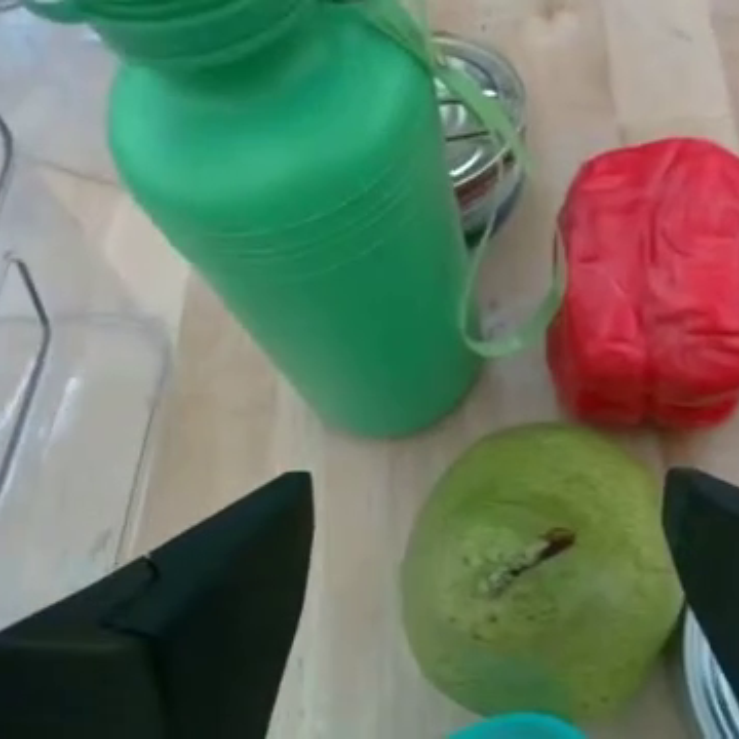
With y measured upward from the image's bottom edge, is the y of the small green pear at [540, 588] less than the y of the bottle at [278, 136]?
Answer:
yes
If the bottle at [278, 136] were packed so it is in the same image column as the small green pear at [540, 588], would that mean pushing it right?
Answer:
yes
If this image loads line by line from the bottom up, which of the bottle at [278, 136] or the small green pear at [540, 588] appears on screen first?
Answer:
the small green pear
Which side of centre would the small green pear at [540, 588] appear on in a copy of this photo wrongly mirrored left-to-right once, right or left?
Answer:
left
